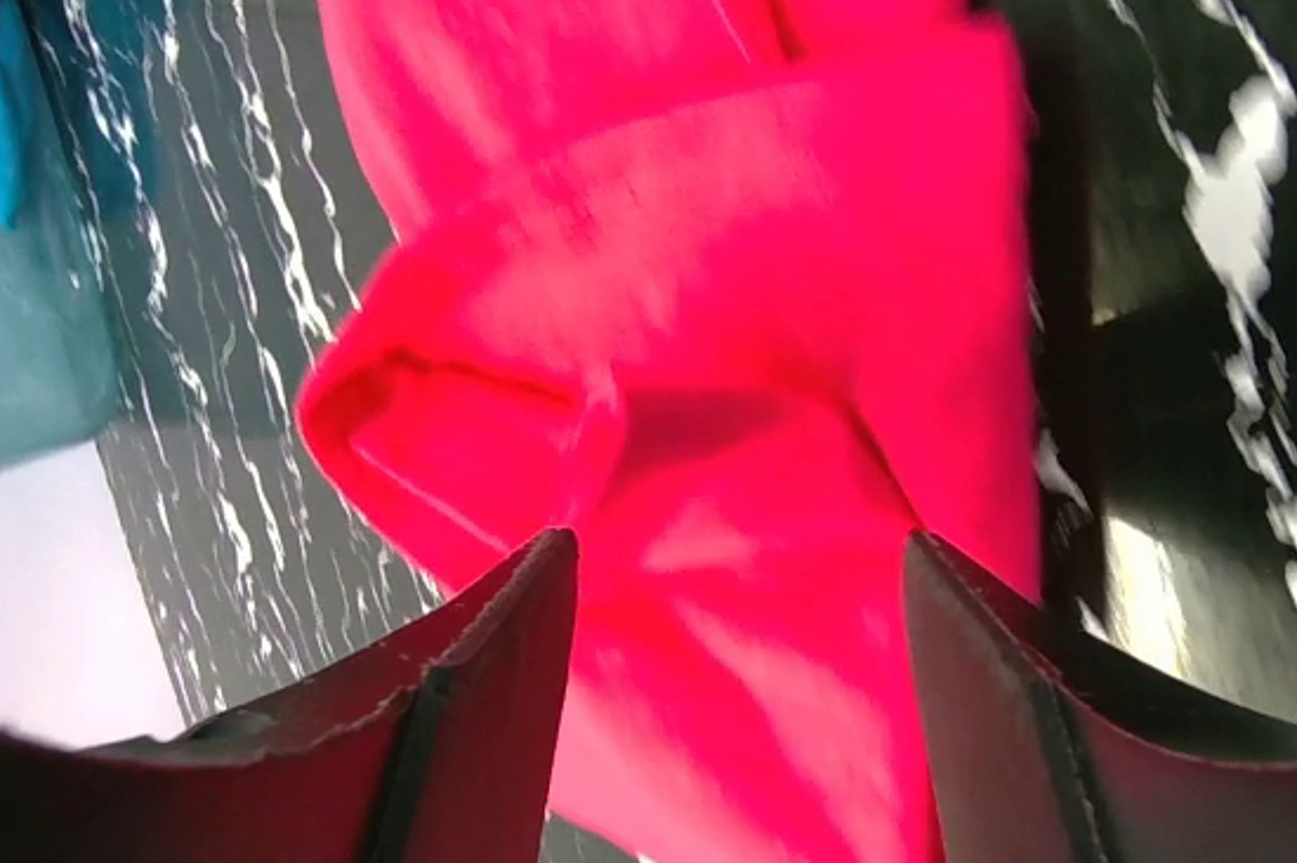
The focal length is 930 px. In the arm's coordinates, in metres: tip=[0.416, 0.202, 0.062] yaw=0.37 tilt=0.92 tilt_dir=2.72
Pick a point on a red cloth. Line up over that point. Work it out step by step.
Red cloth: at (687, 126)
Going straight down, the gripper lands at: (840, 508)
Error right in the picture ≈ -0.034 m
Error up in the picture ≈ 0.068 m
Picture right, in the arm's axes = (cos(yaw), sin(yaw)) = (cos(0.37), sin(0.37)) = (0.932, 0.362)
Picture up, in the arm's axes = (-sin(yaw), cos(yaw)) = (-0.362, 0.932)
Move = error right × picture right + error up × picture up = -0.034 × (0.932, 0.362) + 0.068 × (-0.362, 0.932) = (-0.056, 0.051) m
Target = tip + move = (0.416, 0.202) + (-0.056, 0.051) = (0.360, 0.253) m
Distance to move = √((-0.056)² + 0.051²) = 0.076 m
Already lined up (within 0.02 m)? 0.076 ≥ 0.02, so no
